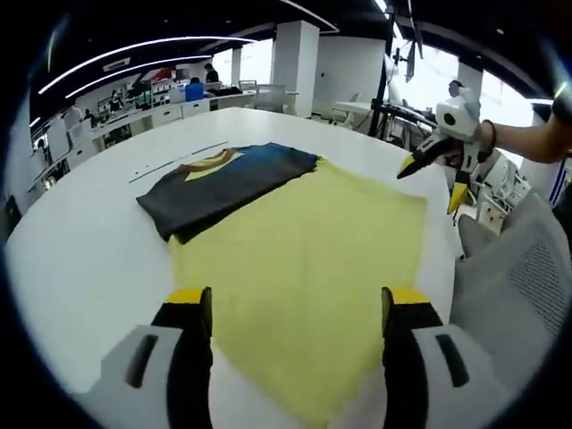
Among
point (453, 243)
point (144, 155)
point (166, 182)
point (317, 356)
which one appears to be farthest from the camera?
point (144, 155)

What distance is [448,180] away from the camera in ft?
1.356

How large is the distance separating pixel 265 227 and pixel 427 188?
0.369 metres

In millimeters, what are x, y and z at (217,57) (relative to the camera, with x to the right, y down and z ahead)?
(-2739, -5418, 4648)

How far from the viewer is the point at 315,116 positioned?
15.353ft

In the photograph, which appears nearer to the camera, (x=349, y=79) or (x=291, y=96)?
(x=291, y=96)

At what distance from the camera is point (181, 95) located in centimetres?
193.7

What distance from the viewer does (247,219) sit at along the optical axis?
0.227 metres

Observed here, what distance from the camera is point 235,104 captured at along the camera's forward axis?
101.95 inches

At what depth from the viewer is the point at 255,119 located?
0.712 meters

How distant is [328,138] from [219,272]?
49.4 centimetres

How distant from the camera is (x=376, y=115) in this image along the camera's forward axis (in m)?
0.811

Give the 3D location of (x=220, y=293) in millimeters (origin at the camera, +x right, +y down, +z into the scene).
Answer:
(-66, 74, 147)

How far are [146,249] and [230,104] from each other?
3.090 meters

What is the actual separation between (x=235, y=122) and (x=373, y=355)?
0.772 metres

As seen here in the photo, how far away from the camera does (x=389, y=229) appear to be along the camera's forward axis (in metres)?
0.232

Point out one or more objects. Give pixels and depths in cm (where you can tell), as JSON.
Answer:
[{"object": "folded dark garment", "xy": [223, 179], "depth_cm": 29.7}, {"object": "yellow template", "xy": [308, 259], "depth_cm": 18.7}, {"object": "white table", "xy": [80, 259]}]

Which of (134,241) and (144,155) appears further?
(144,155)
